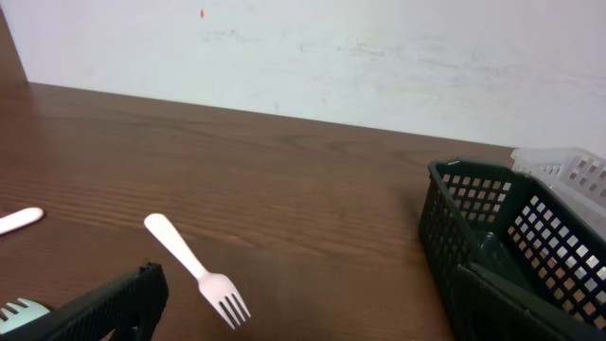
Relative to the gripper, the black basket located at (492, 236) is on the right.
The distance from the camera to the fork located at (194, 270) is 11.1 inches.
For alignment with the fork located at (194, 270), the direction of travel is left.
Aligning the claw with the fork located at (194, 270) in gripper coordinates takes 4.0 inches to the left and 5.3 inches down.
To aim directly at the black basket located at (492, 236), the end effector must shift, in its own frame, down.
